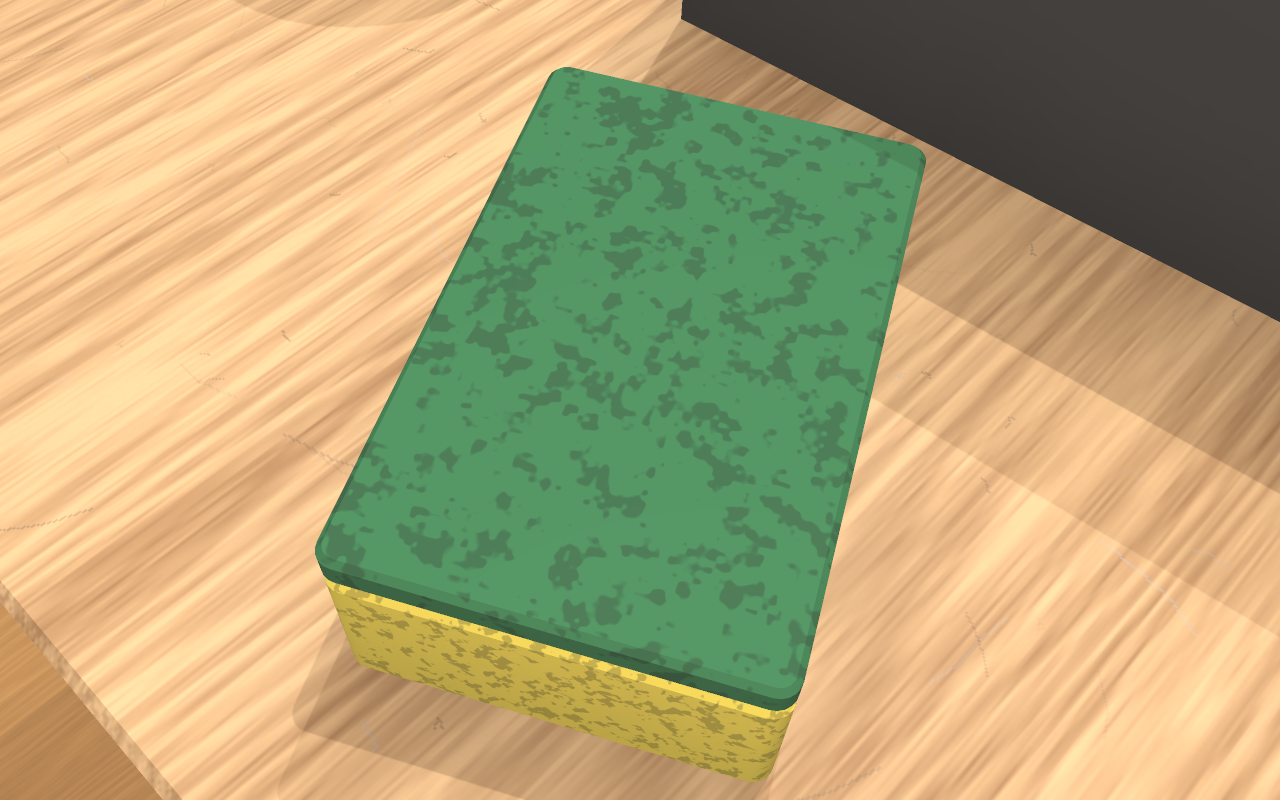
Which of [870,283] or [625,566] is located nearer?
[625,566]

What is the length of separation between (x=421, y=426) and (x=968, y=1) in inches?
5.11

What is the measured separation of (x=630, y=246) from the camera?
195 millimetres

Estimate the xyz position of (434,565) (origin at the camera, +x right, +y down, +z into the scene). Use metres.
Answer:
(-0.026, 0.021, 0.163)

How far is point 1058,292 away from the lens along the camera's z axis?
0.782 feet

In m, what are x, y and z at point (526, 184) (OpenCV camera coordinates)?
(-0.018, -0.034, 0.202)

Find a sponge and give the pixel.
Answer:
(633,423)

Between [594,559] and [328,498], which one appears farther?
[328,498]

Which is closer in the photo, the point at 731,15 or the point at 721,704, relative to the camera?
the point at 721,704

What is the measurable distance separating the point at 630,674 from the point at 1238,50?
140 mm

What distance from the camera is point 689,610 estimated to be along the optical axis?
0.528 feet

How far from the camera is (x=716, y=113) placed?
0.696ft

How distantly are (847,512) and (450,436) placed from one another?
0.234 ft

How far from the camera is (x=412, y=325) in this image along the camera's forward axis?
0.752ft

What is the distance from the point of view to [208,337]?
22.6 centimetres

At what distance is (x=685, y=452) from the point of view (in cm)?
17.4

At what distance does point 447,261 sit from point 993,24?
10.9 cm

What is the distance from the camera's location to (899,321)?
233 millimetres
